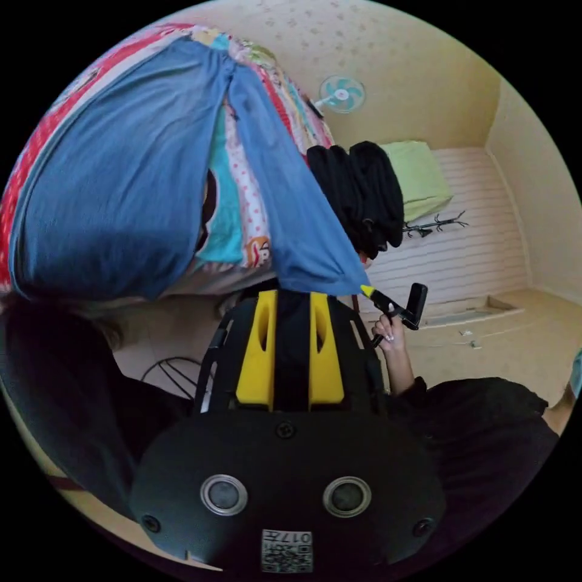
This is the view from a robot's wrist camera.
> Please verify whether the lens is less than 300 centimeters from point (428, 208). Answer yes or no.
yes
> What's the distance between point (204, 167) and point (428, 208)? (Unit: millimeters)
~2053 millimeters
